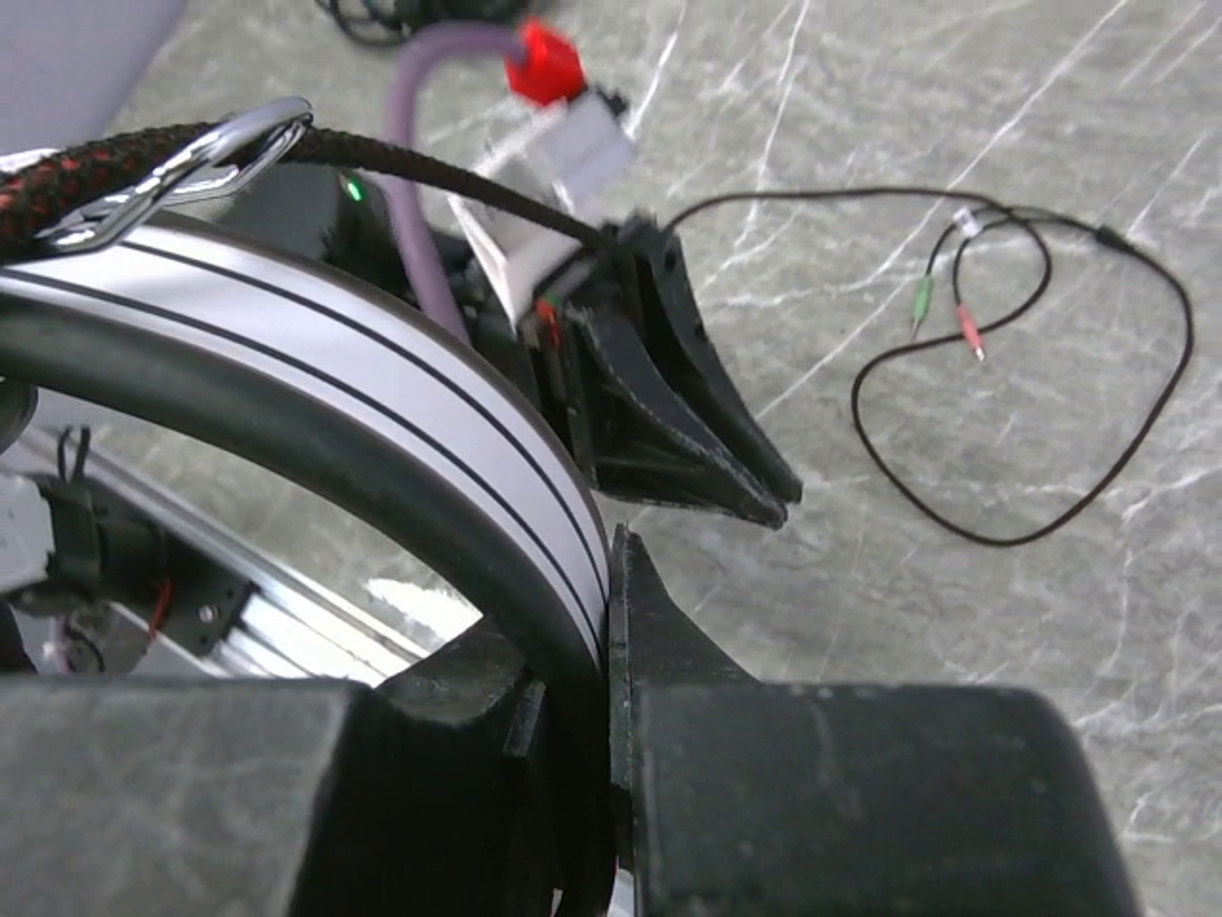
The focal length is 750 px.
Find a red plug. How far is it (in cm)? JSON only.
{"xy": [548, 77], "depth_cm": 23.3}
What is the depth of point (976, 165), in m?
0.562
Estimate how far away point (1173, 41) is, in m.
0.555
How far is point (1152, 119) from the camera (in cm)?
54.7
